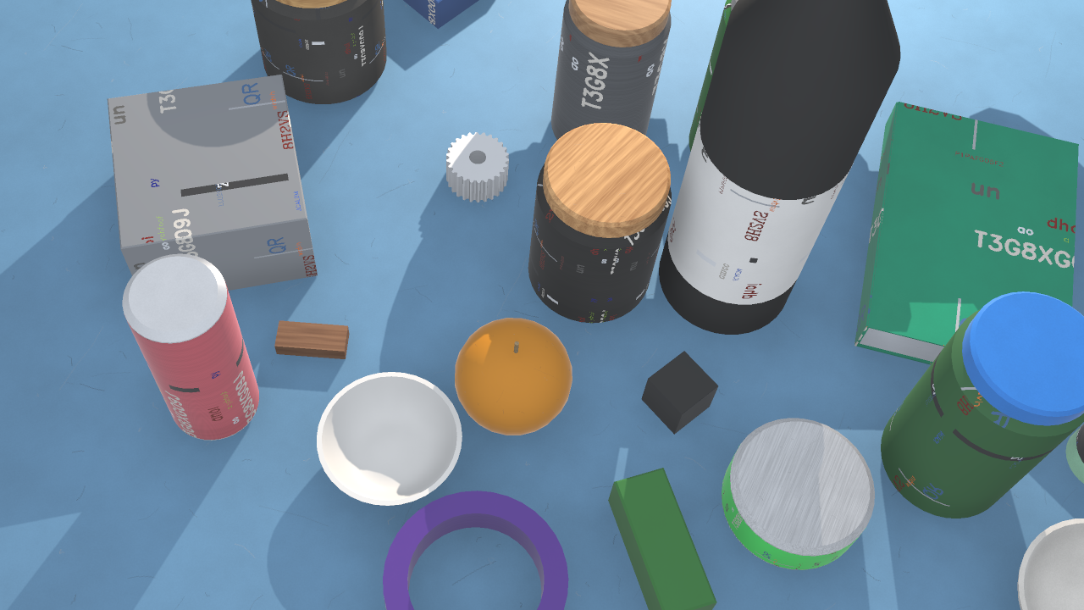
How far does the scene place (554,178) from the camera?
2.333 feet

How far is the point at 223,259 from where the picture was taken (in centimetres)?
76.0

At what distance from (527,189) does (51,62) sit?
0.35 metres

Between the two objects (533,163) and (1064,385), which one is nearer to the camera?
(1064,385)

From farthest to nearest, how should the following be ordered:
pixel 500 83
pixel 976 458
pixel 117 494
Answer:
pixel 500 83 > pixel 117 494 > pixel 976 458

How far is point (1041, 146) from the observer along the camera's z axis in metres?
0.86

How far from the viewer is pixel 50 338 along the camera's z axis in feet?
2.52

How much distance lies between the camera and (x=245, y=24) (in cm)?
90.2

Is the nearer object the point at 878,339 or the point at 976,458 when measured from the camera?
the point at 976,458

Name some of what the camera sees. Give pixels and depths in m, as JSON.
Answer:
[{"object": "jar", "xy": [988, 406], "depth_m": 0.637}, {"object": "bowl", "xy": [389, 438], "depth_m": 0.745}]

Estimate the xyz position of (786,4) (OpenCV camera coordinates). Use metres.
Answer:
(0.115, -0.142, 0.583)

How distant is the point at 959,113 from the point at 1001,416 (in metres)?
0.34

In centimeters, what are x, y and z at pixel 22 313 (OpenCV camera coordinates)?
(-32.6, 0.6, 77.5)

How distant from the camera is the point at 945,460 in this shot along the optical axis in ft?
2.26

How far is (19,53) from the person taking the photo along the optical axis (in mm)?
875

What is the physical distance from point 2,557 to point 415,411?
24.7 cm

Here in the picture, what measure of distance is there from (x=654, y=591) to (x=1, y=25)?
0.61 meters

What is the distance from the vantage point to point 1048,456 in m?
0.77
